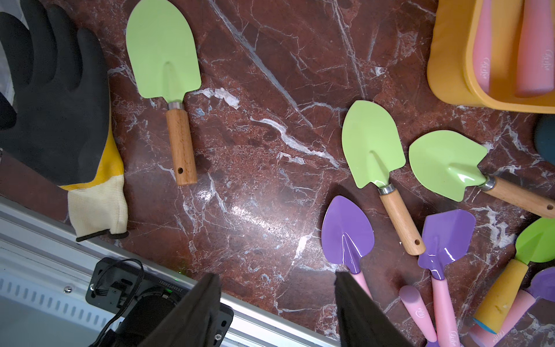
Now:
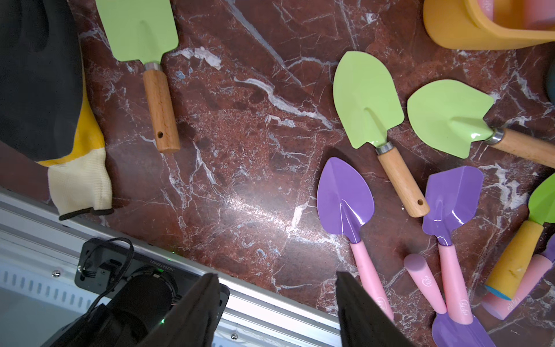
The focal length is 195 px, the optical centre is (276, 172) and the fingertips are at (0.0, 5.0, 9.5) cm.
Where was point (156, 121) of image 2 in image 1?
[177, 157]
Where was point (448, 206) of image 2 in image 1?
[442, 243]
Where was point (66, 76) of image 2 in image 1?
[96, 113]
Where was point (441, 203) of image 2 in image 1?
[436, 240]
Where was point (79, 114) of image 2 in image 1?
[104, 147]
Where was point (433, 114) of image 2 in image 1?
[432, 159]
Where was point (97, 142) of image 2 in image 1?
[117, 170]
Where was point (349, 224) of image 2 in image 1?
[350, 255]
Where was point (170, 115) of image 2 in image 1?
[190, 152]
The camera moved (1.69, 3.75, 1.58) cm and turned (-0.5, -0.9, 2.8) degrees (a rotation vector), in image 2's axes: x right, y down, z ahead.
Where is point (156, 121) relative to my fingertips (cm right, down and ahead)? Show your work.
Match in image 1: (177, 157)
Lens distortion: small
With the camera's turn undone = (177, 157) rotated by (0.5, 0.9, -2.8) degrees = (180, 160)
Parallax in y = 160 - 121 = 39 px
Pixels from centre = 160 - 172 = -12 px
Depth = (focal length · move down - pixels from centre · move ahead) / parallax = (195 · 3.75 - (-12) · 1.58) / 39 = (731.25 - (-18.96)) / 39 = 750.21 / 39 = 19.2 cm
Right of the camera ≈ -11.9 cm
Down from the camera ≈ -4.7 cm
Offset = (right, down, depth) - fingertips = (-11.9, -4.7, 19.2) - (0.0, 5.0, 9.5) = (-11.9, -9.7, 9.7) cm
If I closed now, would that point be between the fingertips? no
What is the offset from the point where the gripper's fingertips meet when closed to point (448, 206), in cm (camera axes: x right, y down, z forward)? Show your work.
Match in image 1: (442, 243)
Lens distortion: small, but non-square pixels can throw off triangulation
Depth by eye ≈ 24.3 cm
Right of the camera ≈ 21.6 cm
Down from the camera ≈ 4.1 cm
Offset = (right, down, depth) - fingertips = (21.6, 4.1, 24.3) - (0.0, 5.0, 9.5) = (21.6, -0.9, 14.8) cm
If I closed now, would that point be between the fingertips? no
